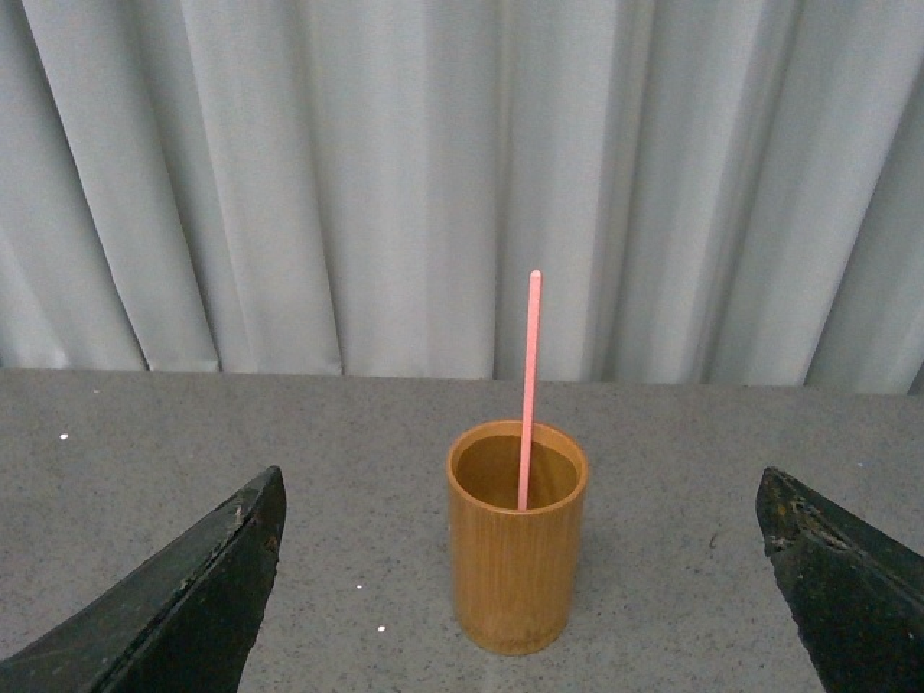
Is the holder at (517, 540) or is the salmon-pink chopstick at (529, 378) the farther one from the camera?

The salmon-pink chopstick.

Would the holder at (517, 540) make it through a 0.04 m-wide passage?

No.

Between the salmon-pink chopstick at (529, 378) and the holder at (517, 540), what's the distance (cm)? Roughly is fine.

Approx. 10 cm.

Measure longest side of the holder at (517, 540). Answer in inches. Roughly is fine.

Approx. 6 in.

